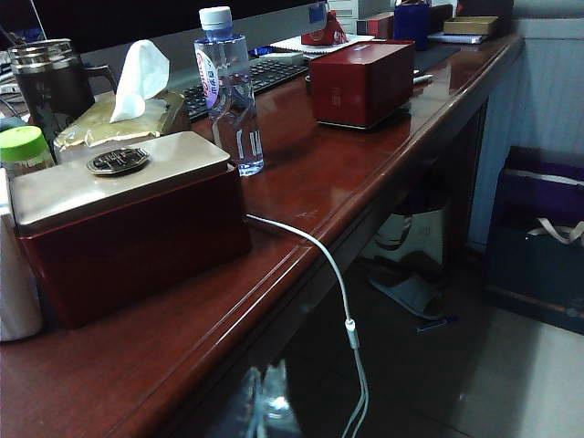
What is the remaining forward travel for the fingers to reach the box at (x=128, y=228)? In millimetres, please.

187 millimetres.

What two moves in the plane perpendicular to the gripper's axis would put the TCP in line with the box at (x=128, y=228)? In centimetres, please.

Shift 11.7 centimetres left and 8.2 centimetres down.

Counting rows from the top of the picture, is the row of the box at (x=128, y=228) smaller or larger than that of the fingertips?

The row number is smaller for the box at (x=128, y=228).

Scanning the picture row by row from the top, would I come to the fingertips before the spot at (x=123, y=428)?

Yes.

